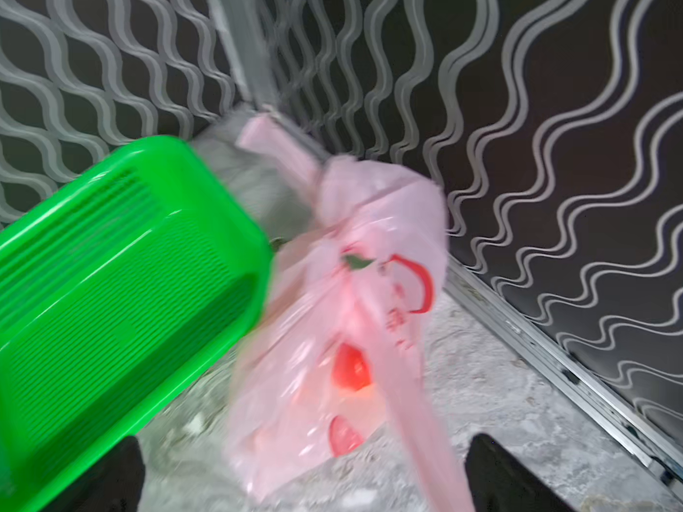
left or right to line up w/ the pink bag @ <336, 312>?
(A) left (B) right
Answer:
(B) right
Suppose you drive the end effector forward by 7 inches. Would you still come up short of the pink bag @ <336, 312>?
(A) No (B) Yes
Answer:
(A) No
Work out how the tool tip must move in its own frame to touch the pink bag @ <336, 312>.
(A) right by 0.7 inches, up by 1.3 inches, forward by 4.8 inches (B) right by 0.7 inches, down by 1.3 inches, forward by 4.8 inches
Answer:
(B) right by 0.7 inches, down by 1.3 inches, forward by 4.8 inches
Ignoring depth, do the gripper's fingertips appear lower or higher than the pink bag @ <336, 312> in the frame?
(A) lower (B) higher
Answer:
(A) lower
